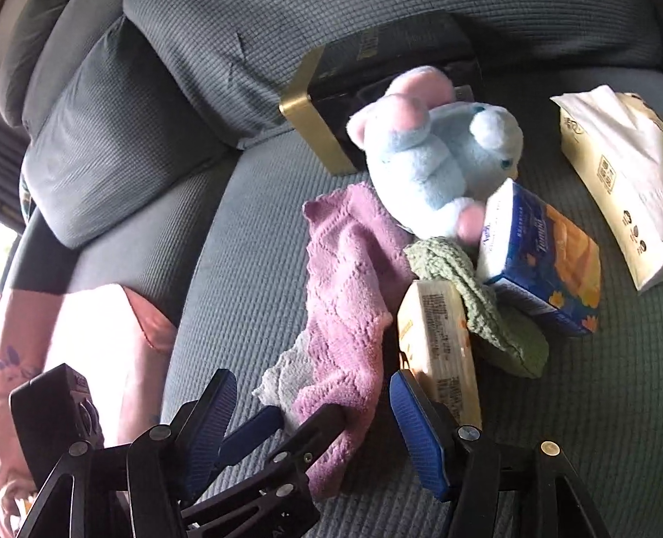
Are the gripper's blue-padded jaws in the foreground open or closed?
The blue-padded jaws are open, with a gap between them.
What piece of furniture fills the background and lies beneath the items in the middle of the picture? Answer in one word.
Sofa
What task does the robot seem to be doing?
It seems to be picking up or tidying assorted items lying on a sofa.
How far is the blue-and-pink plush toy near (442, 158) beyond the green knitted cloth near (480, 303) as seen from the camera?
Just about 36 millimetres.
